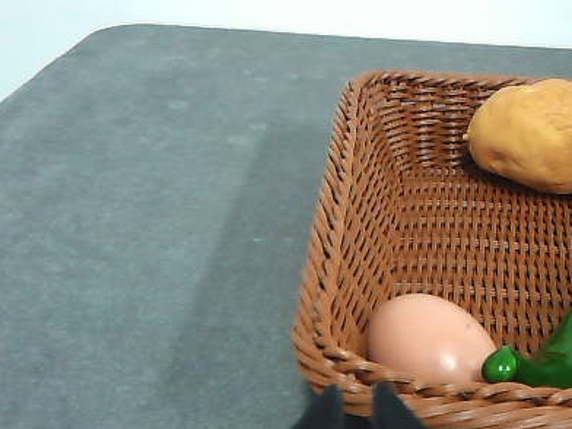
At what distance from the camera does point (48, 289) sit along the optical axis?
34.6cm

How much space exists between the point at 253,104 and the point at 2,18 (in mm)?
347

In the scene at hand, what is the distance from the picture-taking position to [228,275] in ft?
1.16

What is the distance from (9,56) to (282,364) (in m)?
0.60

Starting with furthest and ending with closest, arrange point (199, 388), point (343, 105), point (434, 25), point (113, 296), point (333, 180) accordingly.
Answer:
point (434, 25) > point (343, 105) > point (113, 296) > point (333, 180) > point (199, 388)

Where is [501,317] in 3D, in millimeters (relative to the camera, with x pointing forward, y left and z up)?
(304, -102, -49)

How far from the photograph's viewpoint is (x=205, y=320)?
12.70 inches

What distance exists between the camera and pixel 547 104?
1.195ft

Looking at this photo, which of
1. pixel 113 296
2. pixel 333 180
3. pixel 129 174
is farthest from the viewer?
pixel 129 174

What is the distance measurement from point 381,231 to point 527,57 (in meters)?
0.42

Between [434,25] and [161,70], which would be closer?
[161,70]

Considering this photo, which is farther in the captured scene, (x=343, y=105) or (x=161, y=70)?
(x=161, y=70)

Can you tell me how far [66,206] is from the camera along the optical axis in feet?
1.37

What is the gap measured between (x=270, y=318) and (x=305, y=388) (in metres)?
0.05

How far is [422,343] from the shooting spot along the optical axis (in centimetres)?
23.3

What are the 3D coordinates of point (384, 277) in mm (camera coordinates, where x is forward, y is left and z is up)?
(319, -48, -31)

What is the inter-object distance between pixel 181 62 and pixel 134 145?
0.18m

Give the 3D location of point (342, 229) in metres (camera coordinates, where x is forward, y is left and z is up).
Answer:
(0.273, -0.023, -0.006)

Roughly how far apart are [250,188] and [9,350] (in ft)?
0.58

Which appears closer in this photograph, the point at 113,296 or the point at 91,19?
the point at 113,296

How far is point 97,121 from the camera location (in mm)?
525

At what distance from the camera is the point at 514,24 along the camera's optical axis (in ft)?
2.29

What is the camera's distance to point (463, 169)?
425mm
